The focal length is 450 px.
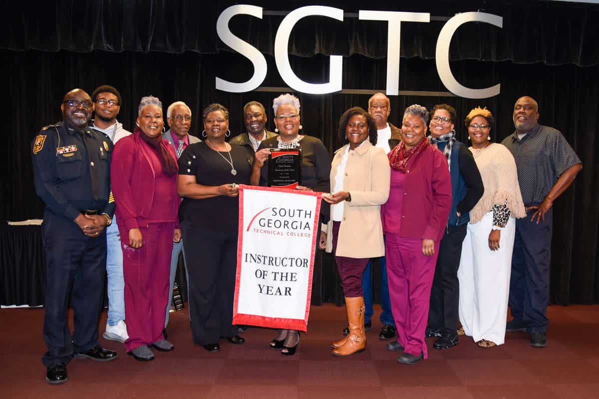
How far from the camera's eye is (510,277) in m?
3.88

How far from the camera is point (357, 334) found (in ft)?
10.8

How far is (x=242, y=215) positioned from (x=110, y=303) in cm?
151

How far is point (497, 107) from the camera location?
5.16 meters

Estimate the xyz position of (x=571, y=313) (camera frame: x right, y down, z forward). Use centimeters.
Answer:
(285, 120, 473)

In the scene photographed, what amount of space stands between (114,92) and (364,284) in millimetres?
2546

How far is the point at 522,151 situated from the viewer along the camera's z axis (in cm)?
386

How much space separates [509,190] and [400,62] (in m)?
2.16

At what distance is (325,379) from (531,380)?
4.45 ft

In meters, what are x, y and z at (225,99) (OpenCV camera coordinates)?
(-0.81, -1.09, 4.94)

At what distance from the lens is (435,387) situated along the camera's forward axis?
9.28ft

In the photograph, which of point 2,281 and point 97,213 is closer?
point 97,213

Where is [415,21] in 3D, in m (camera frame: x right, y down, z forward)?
(1.17, -1.79, 4.54)

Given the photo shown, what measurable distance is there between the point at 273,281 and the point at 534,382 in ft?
5.97

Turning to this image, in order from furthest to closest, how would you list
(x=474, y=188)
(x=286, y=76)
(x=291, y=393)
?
(x=286, y=76)
(x=474, y=188)
(x=291, y=393)

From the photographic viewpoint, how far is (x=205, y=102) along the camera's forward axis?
195 inches

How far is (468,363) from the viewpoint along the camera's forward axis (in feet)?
10.5

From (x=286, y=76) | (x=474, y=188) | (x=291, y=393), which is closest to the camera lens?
(x=291, y=393)

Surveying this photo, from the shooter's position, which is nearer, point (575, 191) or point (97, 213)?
point (97, 213)

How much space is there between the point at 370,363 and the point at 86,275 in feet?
6.74

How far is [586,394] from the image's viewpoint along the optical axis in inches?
109

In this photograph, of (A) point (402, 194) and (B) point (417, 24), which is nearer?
(A) point (402, 194)

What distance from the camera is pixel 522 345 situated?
3.61 metres
